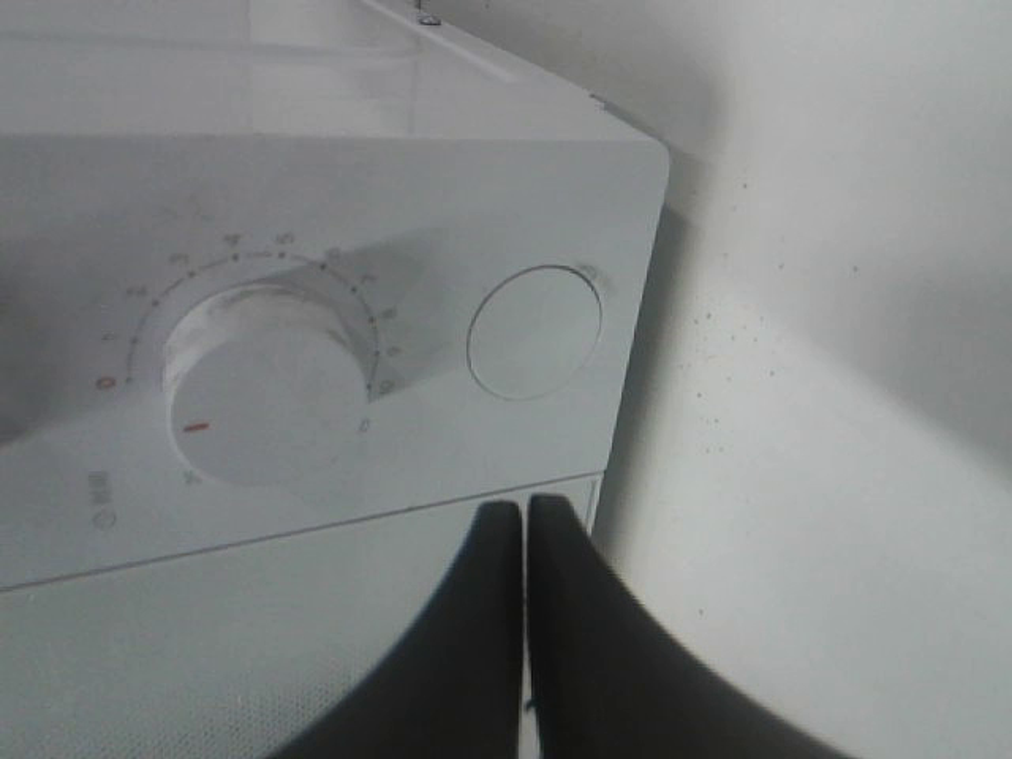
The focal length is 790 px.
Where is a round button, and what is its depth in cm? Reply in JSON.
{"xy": [536, 331], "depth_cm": 18.0}
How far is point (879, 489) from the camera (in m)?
0.146
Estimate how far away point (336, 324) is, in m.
0.151
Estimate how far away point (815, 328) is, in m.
0.159
